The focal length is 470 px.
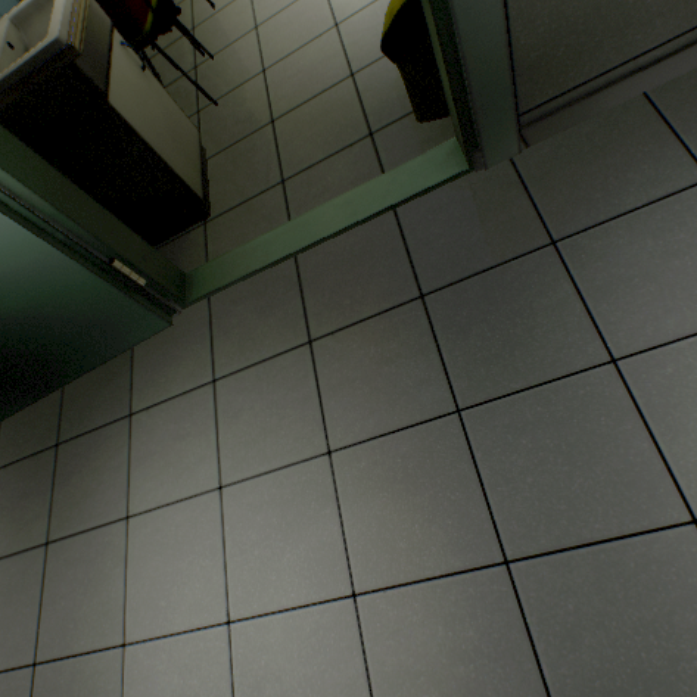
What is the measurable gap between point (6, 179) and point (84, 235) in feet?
1.03

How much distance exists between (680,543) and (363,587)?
2.99 ft

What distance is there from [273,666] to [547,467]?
111 centimetres

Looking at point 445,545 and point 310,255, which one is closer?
point 445,545

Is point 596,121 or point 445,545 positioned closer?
point 445,545

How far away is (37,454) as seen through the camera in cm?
242

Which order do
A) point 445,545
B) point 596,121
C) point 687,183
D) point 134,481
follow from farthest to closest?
point 134,481, point 596,121, point 687,183, point 445,545

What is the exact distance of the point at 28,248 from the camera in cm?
181

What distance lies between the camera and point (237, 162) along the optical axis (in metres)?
2.76

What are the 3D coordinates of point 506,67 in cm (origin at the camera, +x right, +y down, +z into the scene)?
(53, -93, 167)

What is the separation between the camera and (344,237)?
2.18m

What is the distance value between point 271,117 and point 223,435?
188cm

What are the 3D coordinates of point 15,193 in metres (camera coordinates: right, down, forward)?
(-1.20, -0.55, 1.73)

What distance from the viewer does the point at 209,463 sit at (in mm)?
1952

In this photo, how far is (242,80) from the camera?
3108 millimetres

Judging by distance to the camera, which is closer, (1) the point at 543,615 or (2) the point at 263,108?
(1) the point at 543,615

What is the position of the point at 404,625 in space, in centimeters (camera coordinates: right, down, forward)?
(17, 86, 140)

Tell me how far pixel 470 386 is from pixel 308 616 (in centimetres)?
96

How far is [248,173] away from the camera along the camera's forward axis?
2683 mm

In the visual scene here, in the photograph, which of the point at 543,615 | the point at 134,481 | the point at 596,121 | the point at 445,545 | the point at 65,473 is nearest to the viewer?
the point at 543,615

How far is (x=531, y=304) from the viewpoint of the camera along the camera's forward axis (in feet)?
5.54

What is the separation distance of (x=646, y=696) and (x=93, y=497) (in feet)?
7.20

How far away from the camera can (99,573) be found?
1937 millimetres
